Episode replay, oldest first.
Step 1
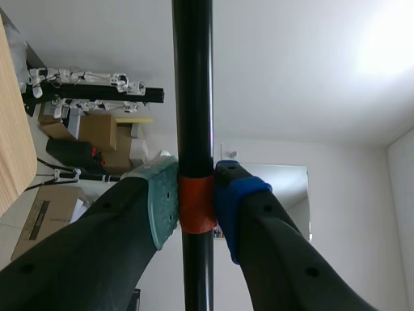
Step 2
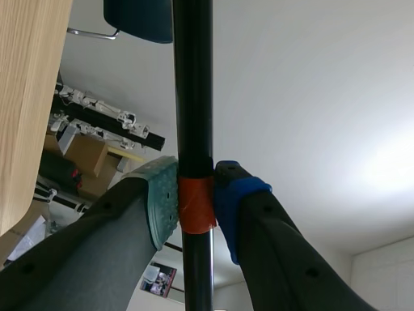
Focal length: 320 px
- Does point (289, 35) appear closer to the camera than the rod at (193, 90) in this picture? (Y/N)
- N.
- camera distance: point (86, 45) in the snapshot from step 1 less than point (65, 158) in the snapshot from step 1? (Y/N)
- Y.
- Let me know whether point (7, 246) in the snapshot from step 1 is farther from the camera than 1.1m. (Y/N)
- Y.
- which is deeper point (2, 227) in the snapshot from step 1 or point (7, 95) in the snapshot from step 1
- That's point (2, 227) in the snapshot from step 1.
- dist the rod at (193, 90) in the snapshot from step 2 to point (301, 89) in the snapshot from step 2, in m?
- ~1.34m
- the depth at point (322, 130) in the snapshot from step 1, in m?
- 2.38m from the camera.
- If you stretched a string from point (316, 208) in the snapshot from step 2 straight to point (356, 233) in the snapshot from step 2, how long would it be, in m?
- That's roughly 0.42m.
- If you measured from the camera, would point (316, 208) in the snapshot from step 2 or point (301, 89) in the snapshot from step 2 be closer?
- Point (301, 89) in the snapshot from step 2 is closer to the camera.
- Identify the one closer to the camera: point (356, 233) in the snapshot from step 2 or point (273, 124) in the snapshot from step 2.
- It looks like point (273, 124) in the snapshot from step 2 is nearer.
